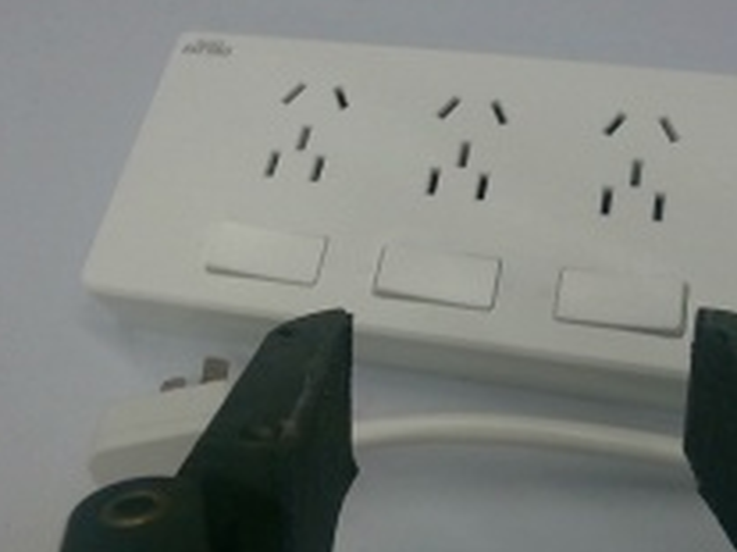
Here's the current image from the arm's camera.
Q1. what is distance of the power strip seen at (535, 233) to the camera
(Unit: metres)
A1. 0.187 m

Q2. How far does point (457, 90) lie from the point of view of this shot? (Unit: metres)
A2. 0.211 m

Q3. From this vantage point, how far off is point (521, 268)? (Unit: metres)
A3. 0.183 m

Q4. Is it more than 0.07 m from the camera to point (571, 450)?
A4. yes

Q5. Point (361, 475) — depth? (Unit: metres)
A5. 0.194 m

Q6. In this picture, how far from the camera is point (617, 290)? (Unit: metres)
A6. 0.175 m

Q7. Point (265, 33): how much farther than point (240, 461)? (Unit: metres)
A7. 0.198 m

